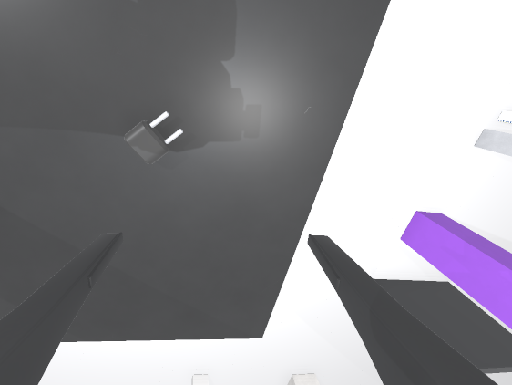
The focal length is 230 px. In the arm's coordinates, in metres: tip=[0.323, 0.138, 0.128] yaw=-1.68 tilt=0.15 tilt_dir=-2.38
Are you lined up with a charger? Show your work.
Charger: at (149, 140)
Where the gripper would land: (202, 144)
Error right in the image ≈ -0.046 m
Error up in the image ≈ 0.010 m
Image right, in the arm's axes = (cos(yaw), sin(yaw)) = (cos(-1.68), sin(-1.68)) = (-0.109, -0.994)
Image up, in the arm's axes = (-sin(yaw), cos(yaw)) = (0.994, -0.109)
Move = error right × image right + error up × image up = -0.046 × (-0.109, -0.994) + 0.010 × (0.994, -0.109) = (0.015, 0.045) m
Goal = tip + move = (0.323, 0.138) + (0.015, 0.045) = (0.338, 0.183) m
Distance to move = √(0.015² + 0.045²) = 0.047 m
Lined up (within 0.02 m)? 0.047 ≥ 0.02, so no
